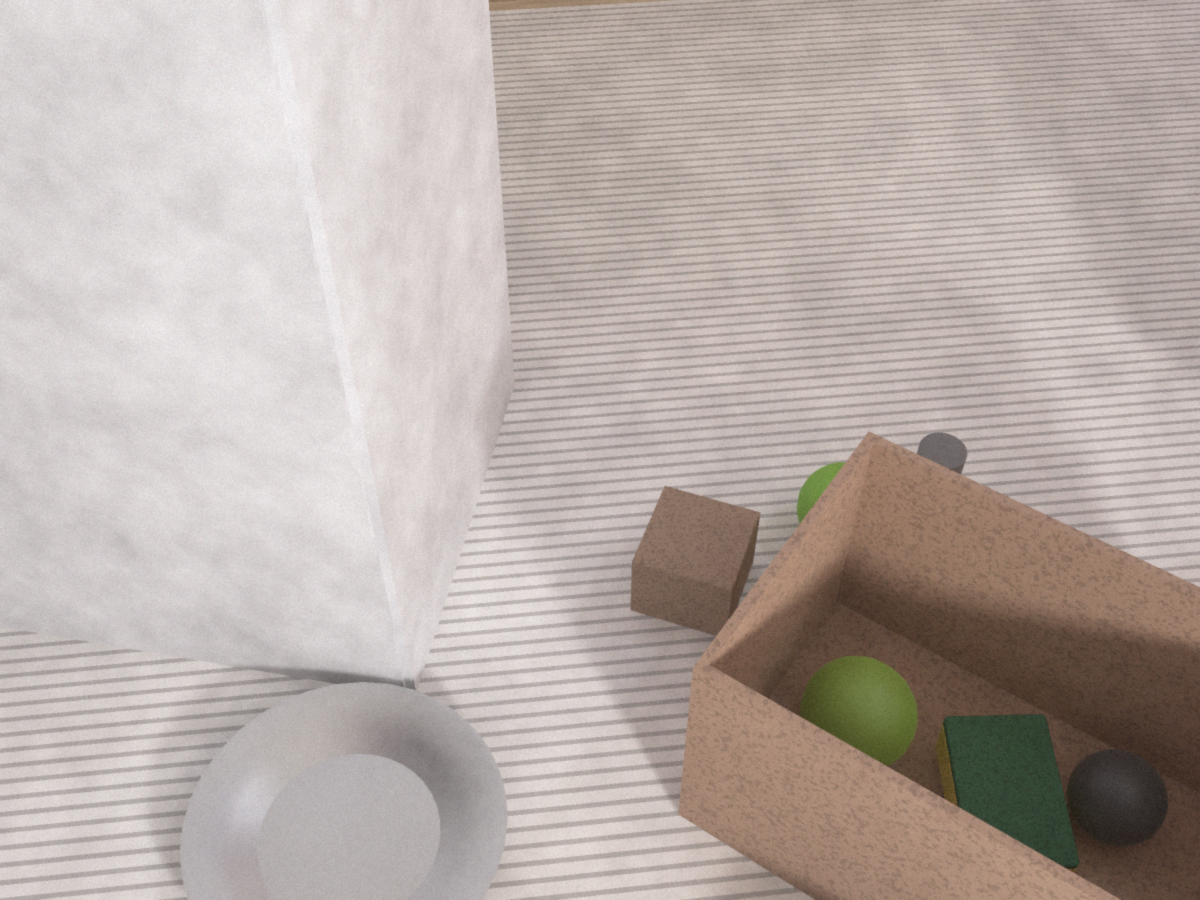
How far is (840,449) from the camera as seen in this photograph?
1021mm

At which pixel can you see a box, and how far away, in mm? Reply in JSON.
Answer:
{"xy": [693, 560], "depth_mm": 881}

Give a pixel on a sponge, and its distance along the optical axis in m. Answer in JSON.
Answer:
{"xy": [1008, 780], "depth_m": 0.788}

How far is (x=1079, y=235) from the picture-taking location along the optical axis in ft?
3.888

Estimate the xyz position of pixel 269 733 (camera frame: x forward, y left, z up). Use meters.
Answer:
(0.843, 0.208, -0.178)

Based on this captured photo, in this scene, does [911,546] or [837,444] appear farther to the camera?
[837,444]

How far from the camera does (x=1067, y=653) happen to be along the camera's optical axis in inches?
32.29

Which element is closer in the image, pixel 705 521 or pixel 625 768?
pixel 625 768

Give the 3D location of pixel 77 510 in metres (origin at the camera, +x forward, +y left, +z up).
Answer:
(0.787, 0.307, -0.036)

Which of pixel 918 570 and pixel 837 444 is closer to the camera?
pixel 918 570

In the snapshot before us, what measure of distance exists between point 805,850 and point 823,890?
0.037m

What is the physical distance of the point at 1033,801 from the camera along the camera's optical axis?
77.9cm

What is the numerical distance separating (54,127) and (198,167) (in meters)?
0.063

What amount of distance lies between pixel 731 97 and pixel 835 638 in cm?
63.1

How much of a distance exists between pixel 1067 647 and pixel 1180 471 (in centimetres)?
26.5

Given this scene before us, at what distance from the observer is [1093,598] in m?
0.776

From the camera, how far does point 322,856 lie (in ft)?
2.637

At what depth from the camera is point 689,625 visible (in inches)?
35.90

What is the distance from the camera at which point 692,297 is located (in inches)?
44.56
